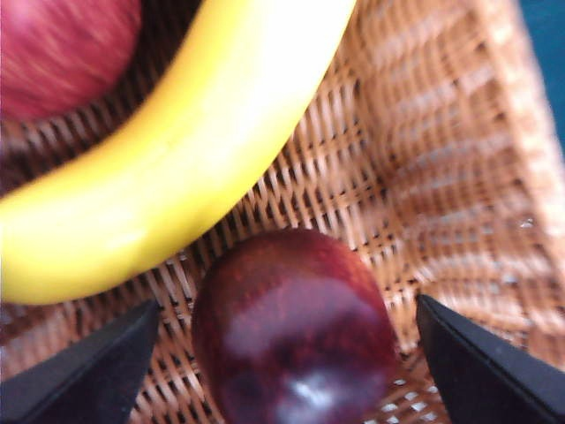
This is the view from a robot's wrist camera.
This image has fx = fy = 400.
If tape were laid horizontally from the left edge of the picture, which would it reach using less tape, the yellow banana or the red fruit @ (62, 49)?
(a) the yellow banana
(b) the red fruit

b

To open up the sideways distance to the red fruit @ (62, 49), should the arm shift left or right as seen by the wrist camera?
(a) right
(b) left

a

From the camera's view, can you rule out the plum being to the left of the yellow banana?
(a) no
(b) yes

b

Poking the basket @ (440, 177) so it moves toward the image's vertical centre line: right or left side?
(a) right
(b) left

a

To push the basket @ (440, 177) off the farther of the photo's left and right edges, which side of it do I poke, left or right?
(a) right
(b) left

a

